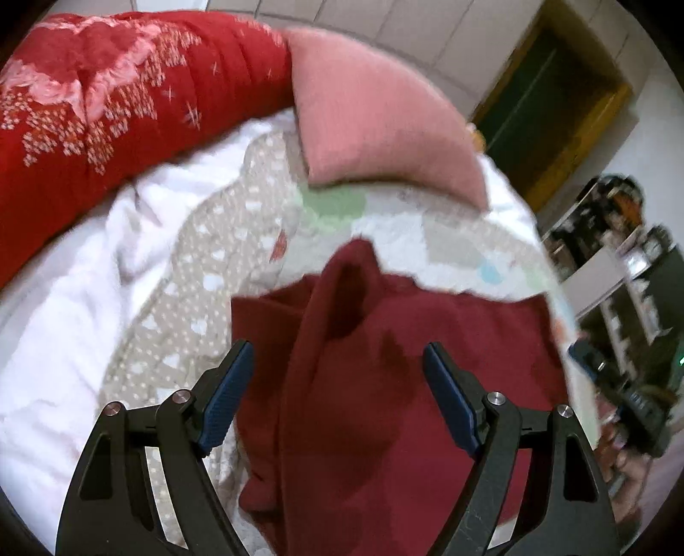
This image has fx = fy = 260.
[request] Which is further into the scene, the surface at <409, 77> or the patchwork quilt at <193, 300>?
[reply] the surface at <409, 77>
[request] Work out how far the pink pillow at <376, 128> is from the camera's viewpoint.
[reply] Roughly 274mm from the viewpoint.
[request] depth of the dark red garment at <385, 385>
[reply] Around 176mm.
[request] quick q: the surface at <289, 86> under 300mm from the cam? (Y/N)
[reply] N
